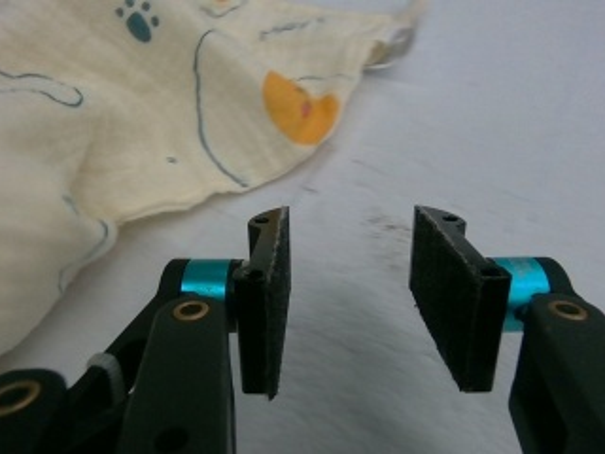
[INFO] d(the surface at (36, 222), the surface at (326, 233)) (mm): 83
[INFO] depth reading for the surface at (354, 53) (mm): 184
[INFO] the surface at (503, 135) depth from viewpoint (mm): 164
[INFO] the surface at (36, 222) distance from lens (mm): 106
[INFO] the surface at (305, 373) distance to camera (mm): 113
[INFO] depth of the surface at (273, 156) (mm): 150
